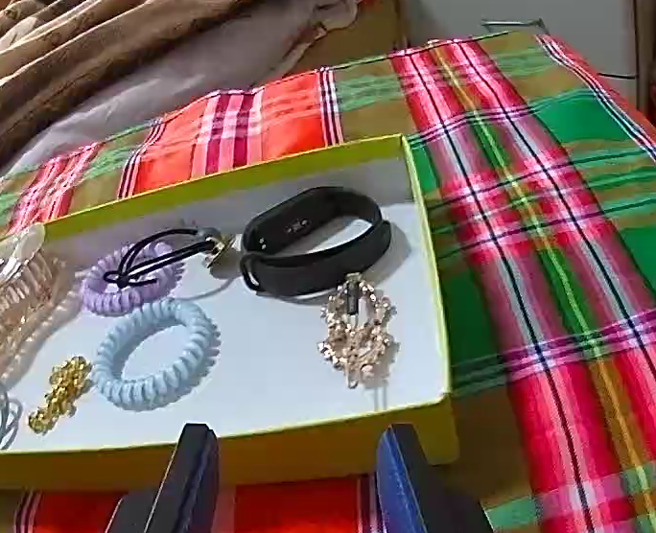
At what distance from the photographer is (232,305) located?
0.825ft

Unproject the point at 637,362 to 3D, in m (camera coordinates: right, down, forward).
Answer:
(0.106, 0.031, 0.180)

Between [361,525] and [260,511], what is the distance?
0.03 meters

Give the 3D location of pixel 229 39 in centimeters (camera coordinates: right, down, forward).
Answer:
(-12.3, -29.2, 71.3)

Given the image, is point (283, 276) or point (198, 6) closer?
point (283, 276)

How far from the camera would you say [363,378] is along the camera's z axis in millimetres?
204

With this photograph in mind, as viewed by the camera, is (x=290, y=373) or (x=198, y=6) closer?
(x=290, y=373)

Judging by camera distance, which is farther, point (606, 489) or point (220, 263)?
point (220, 263)

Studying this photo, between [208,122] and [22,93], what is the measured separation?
395 mm

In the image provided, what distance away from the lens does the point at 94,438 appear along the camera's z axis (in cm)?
21.2

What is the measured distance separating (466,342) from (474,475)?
2.08 inches

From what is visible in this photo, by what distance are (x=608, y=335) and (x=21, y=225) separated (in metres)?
0.38

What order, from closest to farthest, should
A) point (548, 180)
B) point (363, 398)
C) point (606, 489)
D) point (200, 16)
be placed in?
point (606, 489)
point (363, 398)
point (548, 180)
point (200, 16)

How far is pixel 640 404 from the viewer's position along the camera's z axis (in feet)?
0.55

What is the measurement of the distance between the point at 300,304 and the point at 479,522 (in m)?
0.16

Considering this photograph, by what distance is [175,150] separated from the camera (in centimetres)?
37.1

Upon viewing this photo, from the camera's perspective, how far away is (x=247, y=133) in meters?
0.37

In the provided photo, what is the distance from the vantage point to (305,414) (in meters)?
0.20

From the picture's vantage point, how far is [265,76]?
783 mm

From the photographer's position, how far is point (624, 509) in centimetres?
14.5

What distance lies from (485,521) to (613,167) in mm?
218

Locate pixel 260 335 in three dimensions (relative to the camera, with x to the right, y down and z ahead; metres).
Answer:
(-0.027, 0.027, 0.234)

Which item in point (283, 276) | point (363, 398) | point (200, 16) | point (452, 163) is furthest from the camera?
point (200, 16)
